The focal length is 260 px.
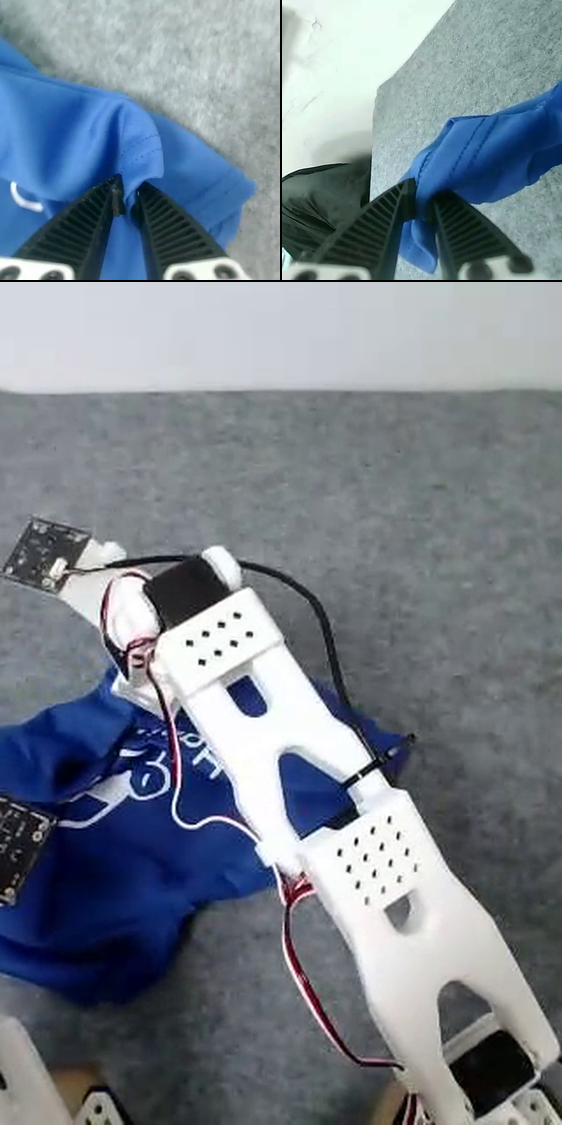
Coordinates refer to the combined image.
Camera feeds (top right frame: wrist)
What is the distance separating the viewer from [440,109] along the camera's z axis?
1.326ft

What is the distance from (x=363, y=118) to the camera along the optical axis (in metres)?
0.746

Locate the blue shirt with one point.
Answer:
(511,146)

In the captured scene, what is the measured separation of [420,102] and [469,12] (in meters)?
0.163

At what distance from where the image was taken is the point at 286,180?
0.707 metres

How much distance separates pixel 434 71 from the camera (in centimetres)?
45.3

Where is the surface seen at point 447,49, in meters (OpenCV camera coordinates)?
(0.043, -0.148, 0.433)

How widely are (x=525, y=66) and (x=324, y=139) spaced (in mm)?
696

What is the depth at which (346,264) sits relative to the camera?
80 mm

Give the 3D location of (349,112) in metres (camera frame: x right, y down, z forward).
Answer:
(-0.197, -0.074, 0.726)

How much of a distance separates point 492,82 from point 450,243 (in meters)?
0.265

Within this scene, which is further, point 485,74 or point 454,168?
point 485,74

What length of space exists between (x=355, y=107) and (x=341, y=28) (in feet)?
0.762

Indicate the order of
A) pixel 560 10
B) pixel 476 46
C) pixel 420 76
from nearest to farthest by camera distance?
pixel 560 10, pixel 476 46, pixel 420 76

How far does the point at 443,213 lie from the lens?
105 millimetres

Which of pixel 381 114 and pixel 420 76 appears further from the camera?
pixel 381 114

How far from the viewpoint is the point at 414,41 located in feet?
1.761

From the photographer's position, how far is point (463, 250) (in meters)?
0.085
